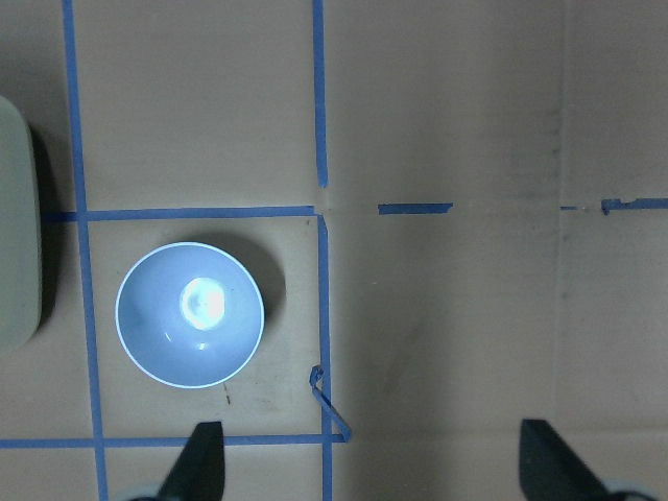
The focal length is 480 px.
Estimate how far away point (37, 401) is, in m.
0.504
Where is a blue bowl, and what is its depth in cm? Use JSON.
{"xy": [189, 302], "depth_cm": 49.5}
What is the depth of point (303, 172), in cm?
47.9
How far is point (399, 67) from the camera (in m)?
0.468
